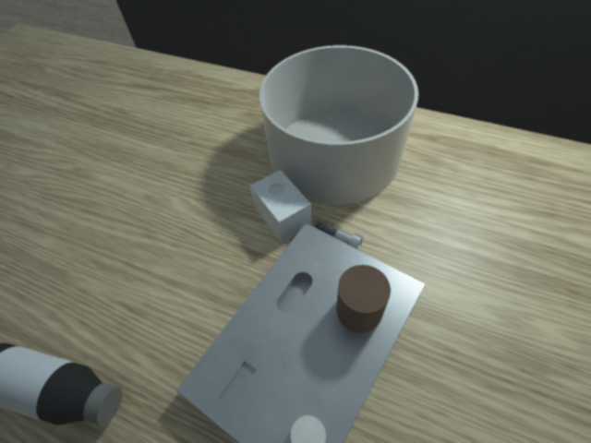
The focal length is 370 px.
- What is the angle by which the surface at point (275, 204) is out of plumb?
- about 90 degrees
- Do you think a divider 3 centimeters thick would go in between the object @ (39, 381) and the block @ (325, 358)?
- yes
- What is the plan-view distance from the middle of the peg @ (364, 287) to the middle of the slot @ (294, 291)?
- about 6 centimeters
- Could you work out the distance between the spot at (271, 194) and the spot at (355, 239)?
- about 10 centimeters
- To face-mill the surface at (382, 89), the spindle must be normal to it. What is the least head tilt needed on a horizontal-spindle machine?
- about 1 degree
